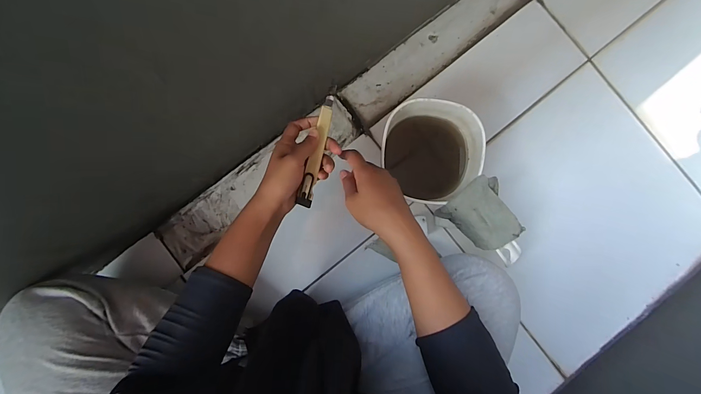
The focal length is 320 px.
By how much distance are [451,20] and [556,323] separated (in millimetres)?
586

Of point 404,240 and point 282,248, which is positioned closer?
point 404,240

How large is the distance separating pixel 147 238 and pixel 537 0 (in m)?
0.81

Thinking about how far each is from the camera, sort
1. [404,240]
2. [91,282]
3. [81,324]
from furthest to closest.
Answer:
[91,282], [81,324], [404,240]

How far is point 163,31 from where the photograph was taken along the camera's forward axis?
285 mm

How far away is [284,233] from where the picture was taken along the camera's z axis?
24.06 inches

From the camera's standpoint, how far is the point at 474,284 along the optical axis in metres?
0.40

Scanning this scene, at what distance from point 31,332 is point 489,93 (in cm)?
74.5

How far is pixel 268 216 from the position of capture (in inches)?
14.78

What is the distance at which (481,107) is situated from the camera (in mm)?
562

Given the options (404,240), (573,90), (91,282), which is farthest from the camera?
(573,90)

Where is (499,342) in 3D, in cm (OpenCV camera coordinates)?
(18.2, 17.7, 38.5)

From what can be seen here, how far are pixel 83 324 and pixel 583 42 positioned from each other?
0.89 m

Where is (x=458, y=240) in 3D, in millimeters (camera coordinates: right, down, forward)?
(187, 75, 547)

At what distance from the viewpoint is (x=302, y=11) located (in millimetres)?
434

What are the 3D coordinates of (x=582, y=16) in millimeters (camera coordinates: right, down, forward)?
(419, -326, 571)

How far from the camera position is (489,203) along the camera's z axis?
43.5 cm

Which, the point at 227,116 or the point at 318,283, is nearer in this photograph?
the point at 227,116

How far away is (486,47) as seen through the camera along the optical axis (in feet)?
1.85

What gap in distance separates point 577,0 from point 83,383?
94.7 cm

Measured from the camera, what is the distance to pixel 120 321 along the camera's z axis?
1.343 ft

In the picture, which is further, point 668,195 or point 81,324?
point 668,195

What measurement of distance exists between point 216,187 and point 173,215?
0.09 meters
